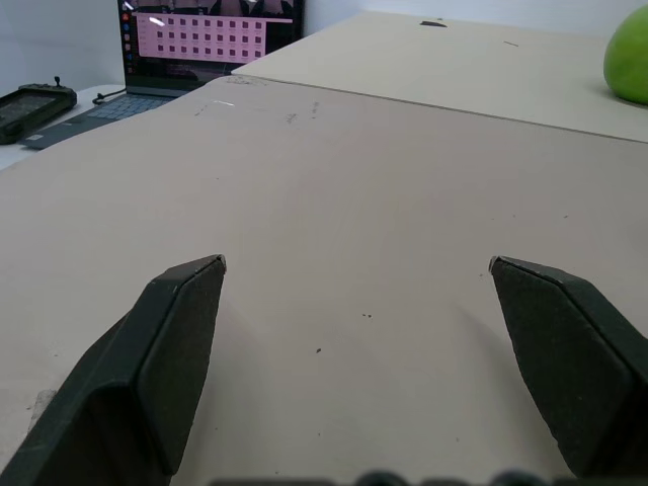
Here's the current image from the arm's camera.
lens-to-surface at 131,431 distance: 2.4 in
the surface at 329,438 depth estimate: 3.5 in
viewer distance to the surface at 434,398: 3.9 in
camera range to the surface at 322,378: 4.0 in
